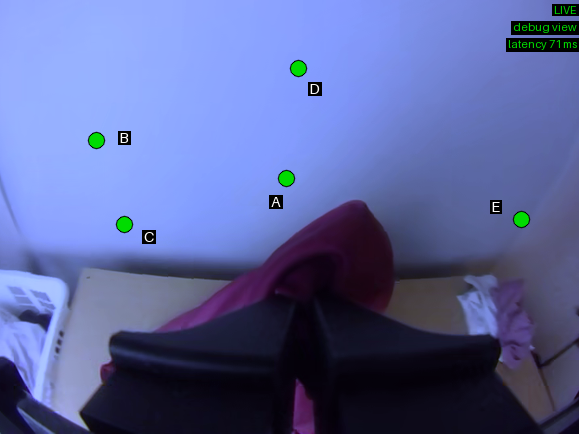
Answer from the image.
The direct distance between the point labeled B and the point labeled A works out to 0.434 meters.
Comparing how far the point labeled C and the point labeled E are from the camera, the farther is the point labeled E.
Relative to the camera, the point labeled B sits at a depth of 0.475 meters.
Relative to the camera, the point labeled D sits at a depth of 0.450 meters.
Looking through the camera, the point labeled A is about 0.594 meters away.
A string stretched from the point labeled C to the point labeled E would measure 1.352 meters.
